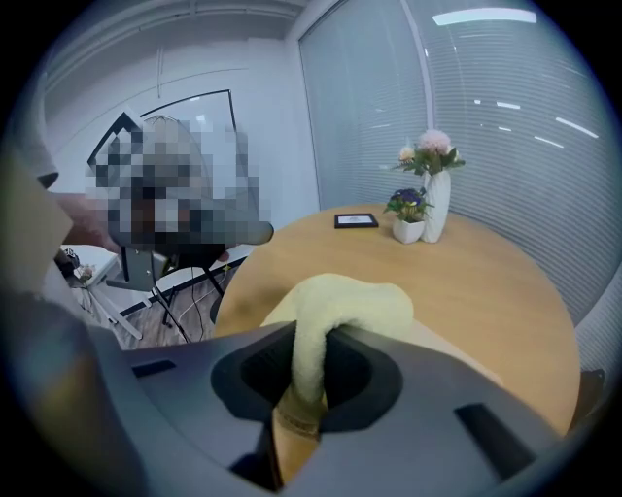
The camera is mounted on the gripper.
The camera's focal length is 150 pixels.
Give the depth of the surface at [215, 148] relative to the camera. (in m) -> ~0.876 meters
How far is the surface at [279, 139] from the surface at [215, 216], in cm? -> ~148.9 centimeters
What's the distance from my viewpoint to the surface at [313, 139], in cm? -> ~122.4 centimeters
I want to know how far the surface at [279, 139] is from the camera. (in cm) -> ~117.7 centimeters
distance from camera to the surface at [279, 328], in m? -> ~0.089 meters
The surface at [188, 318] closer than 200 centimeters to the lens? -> yep
